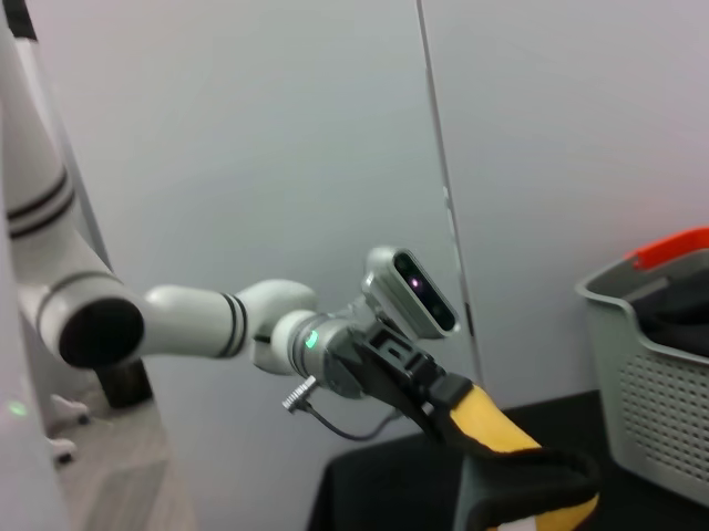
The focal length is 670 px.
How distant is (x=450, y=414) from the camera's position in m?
0.48

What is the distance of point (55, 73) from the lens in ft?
2.36

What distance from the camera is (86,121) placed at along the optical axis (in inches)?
28.77

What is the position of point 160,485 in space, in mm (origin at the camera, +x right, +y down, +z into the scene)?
(-732, 790, 2452)

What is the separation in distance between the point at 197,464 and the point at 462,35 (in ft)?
1.97

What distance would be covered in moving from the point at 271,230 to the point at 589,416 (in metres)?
0.43

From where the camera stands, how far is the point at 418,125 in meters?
0.74

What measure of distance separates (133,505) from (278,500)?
1723 millimetres

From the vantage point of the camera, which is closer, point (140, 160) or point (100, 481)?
point (140, 160)

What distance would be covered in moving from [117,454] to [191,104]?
2368 mm

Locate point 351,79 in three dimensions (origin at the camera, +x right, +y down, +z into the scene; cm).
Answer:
(-1.1, -20.4, 72.7)

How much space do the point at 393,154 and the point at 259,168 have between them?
151 millimetres

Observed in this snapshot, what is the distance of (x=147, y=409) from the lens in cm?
314.8

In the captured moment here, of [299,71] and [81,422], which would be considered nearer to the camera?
[299,71]

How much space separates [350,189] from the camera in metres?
0.76

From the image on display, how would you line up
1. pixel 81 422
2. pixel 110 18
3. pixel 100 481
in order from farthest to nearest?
pixel 81 422 → pixel 100 481 → pixel 110 18

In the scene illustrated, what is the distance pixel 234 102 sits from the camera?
72.8 centimetres

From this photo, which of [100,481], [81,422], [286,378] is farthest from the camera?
[81,422]

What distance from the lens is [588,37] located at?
2.413 feet

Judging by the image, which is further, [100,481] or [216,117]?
[100,481]

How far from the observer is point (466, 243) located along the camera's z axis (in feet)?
2.58

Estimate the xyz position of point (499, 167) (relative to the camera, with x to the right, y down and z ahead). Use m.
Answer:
(0.156, -0.114, 0.765)

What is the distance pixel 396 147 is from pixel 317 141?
0.09 m
